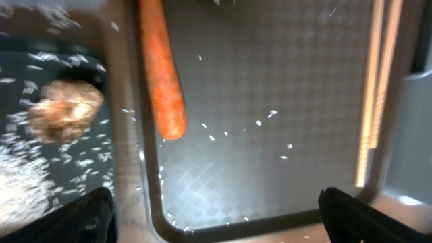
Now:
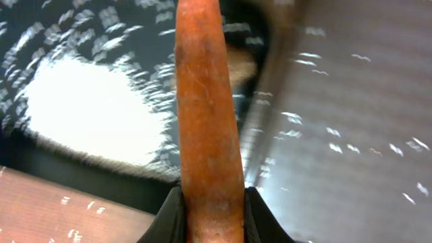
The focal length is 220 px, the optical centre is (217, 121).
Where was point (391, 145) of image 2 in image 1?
[254, 120]
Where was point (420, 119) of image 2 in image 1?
[266, 93]
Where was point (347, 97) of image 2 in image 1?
[203, 93]
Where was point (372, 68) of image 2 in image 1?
[213, 64]
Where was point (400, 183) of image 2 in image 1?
[273, 147]
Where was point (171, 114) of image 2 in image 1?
[46, 158]
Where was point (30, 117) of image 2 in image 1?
out of view
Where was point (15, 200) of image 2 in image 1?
out of view
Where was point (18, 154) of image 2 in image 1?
out of view
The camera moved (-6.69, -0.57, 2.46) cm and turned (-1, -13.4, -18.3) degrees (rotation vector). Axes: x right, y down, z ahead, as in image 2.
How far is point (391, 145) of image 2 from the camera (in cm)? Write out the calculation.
Same point in image 1: (254, 120)
Lens distortion: small
With the camera's turn undone = (254, 120) rotated by (1, 13.4, 18.3) degrees = (308, 137)
Disparity in x = 308 - 391 = -83 px
Pixels from centre = 308 - 217 = 91 px
Depth = (focal length * move right - pixels from centre * move ahead) / disparity = (220 * (-6.69) - 91 * 2.46) / (-83) = (-1471.8 - 223.86) / (-83) = -1695.66 / (-83) = 20.4 cm
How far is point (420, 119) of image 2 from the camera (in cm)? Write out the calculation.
Same point in image 1: (266, 93)
Lens distortion: small
With the camera's turn undone = (266, 93) rotated by (1, 13.4, 18.3) degrees = (331, 113)
Disparity in x = 331 - 420 = -89 px
Pixels from centre = 331 - 217 = 114 px
Depth = (focal length * move right - pixels from centre * move ahead) / disparity = (220 * (-6.69) - 114 * 2.46) / (-89) = (-1471.8 - 280.44) / (-89) = -1752.24 / (-89) = 19.7 cm
